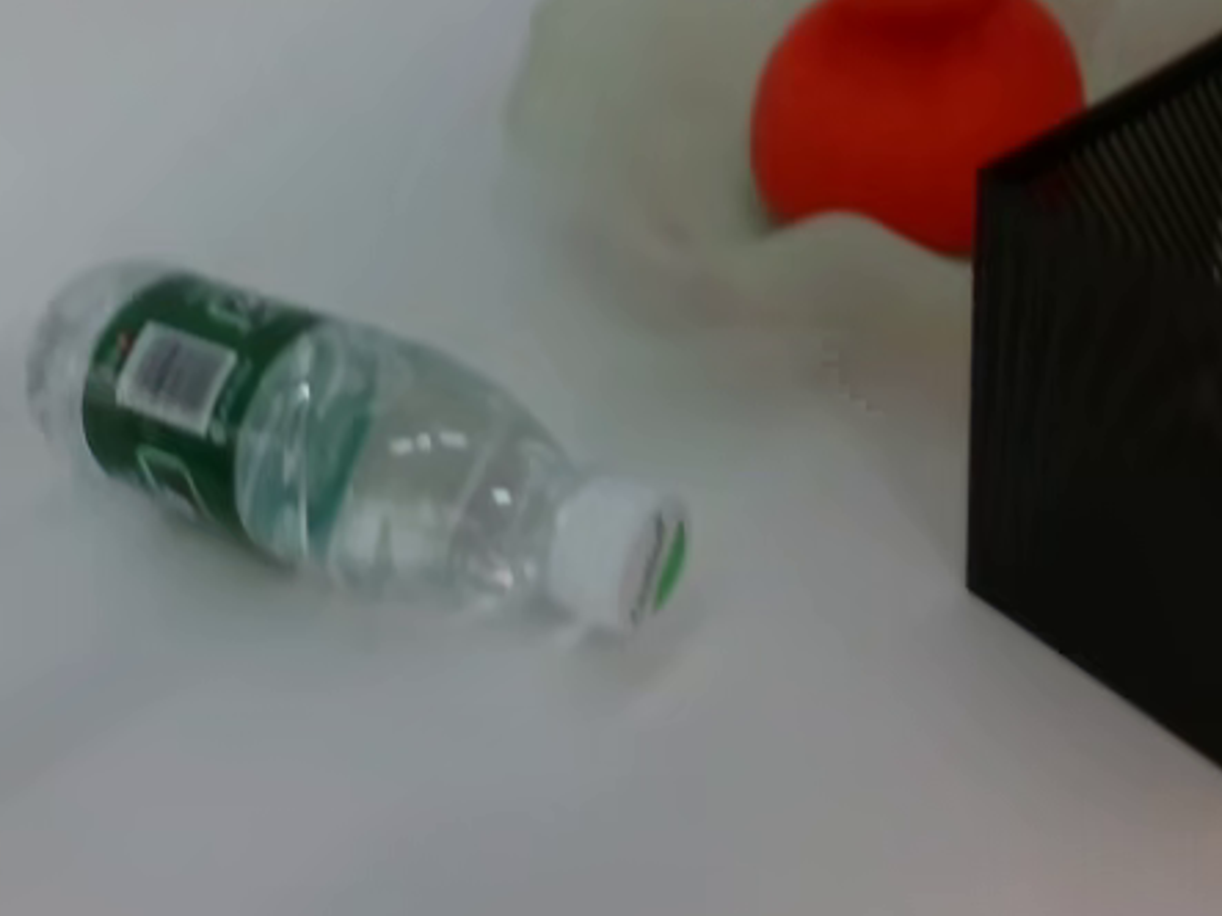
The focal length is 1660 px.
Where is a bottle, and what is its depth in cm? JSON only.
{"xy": [329, 448], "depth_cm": 37.8}
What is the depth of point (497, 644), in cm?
38.3
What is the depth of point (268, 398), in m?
0.384
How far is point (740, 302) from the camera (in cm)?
45.9
